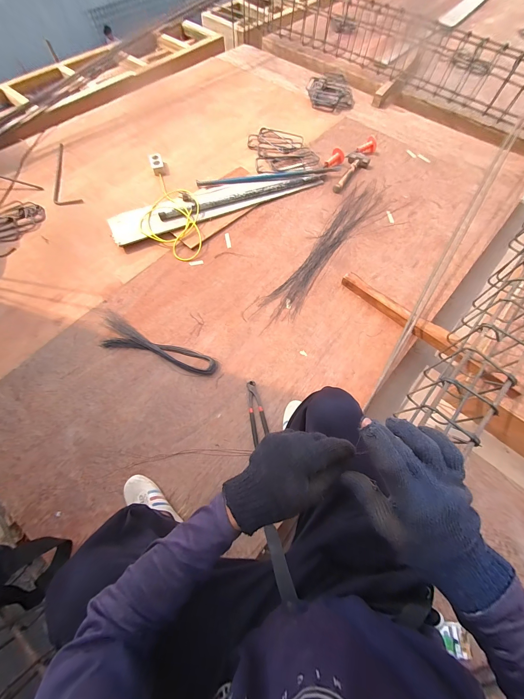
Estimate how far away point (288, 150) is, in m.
1.463
